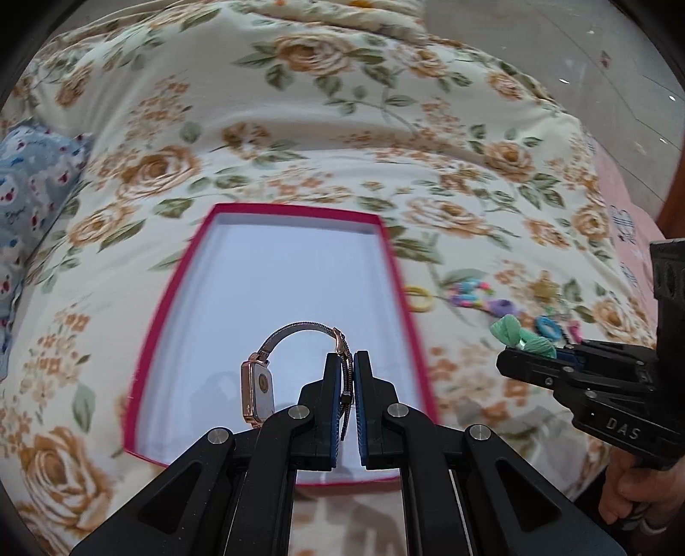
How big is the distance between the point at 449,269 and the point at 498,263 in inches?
3.65

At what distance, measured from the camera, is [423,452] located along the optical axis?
0.060m

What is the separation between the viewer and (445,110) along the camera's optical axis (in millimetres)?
504

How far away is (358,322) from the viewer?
9.40 inches

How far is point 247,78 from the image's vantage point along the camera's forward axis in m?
0.361

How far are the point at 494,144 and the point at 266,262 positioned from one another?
0.679m

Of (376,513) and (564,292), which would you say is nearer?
(376,513)

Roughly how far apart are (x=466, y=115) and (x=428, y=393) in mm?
677

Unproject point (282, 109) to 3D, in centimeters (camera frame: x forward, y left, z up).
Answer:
(42.2, 12.7, 36.6)

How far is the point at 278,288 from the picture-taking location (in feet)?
0.820

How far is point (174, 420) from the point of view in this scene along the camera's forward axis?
0.488 feet

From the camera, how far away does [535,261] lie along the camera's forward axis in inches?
14.04

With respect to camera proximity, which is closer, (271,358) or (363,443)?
(363,443)

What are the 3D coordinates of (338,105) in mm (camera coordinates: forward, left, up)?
(451, 16, 392)

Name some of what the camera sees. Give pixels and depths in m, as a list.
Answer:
- watch (261, 391): 0.113 m
- flowered bed cover (300, 107): 0.431 m
- red-rimmed box (314, 278): 0.268 m

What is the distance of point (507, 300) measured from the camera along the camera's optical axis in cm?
28.9

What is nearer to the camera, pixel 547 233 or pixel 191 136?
pixel 191 136

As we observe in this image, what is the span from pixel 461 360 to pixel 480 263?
0.560ft
